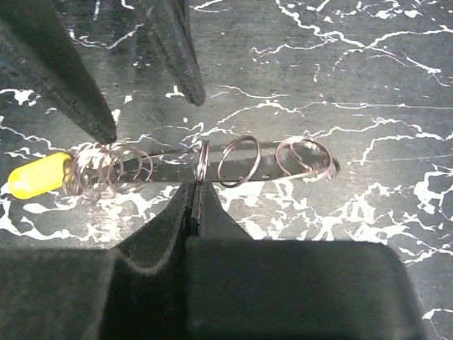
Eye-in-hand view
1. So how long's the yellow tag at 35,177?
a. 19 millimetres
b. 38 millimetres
b. 38 millimetres
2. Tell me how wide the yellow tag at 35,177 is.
21 millimetres
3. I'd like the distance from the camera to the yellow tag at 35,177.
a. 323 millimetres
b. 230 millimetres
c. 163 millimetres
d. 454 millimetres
b. 230 millimetres
